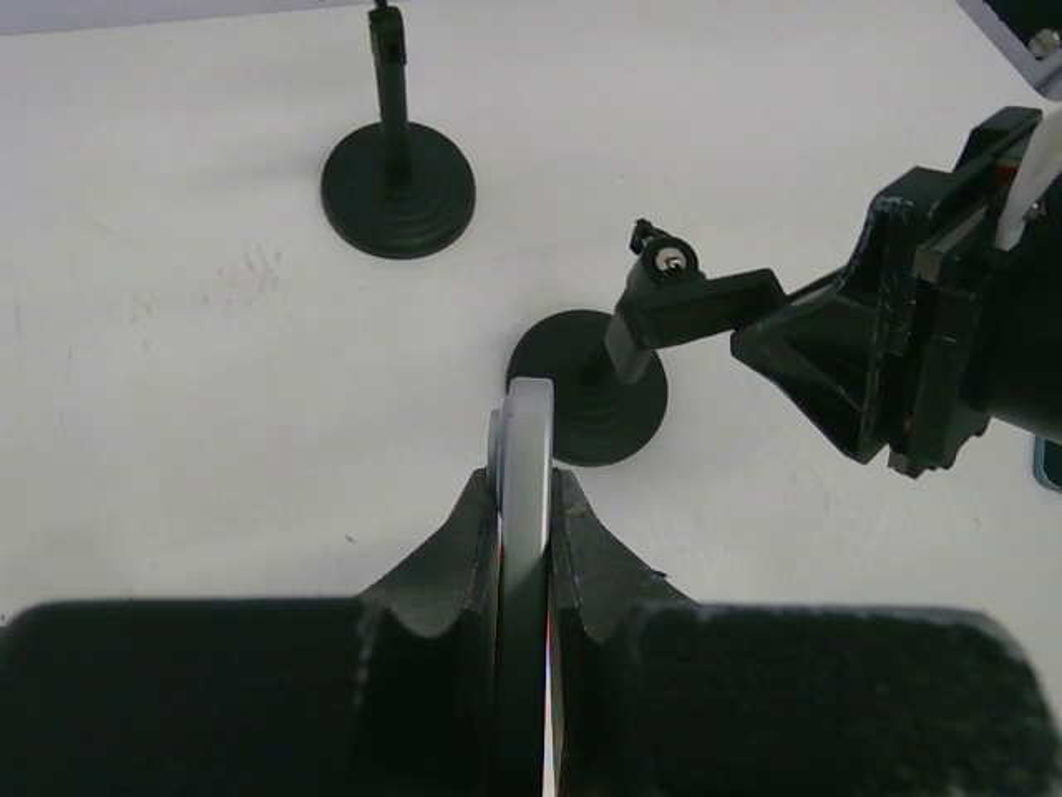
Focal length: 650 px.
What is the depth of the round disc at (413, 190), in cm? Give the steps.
True size: about 10.9 cm
Edges: (322, 190), (475, 190)
Size in the image = 475 - 322 = 153 px
Depth = focal length * true size / size in the image = 650 * 10.9 / 153 = 46.3 cm
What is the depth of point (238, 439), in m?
0.412
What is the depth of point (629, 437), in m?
0.436
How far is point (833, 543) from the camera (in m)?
0.444
